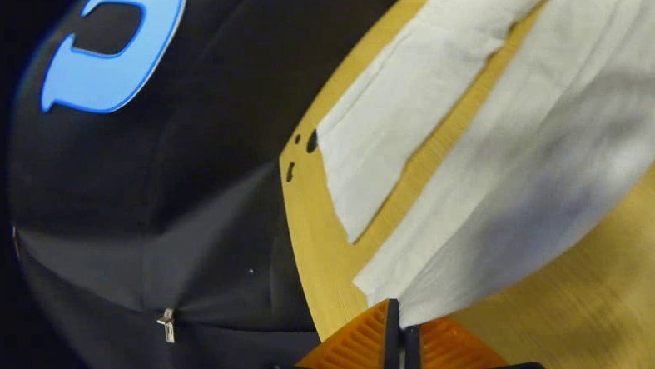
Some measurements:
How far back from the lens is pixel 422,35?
11.2 inches
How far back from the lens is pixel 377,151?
11.3 inches
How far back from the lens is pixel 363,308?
9.2 inches
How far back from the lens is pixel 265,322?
23.7 inches
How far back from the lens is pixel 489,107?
6.9 inches
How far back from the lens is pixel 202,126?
19.0 inches
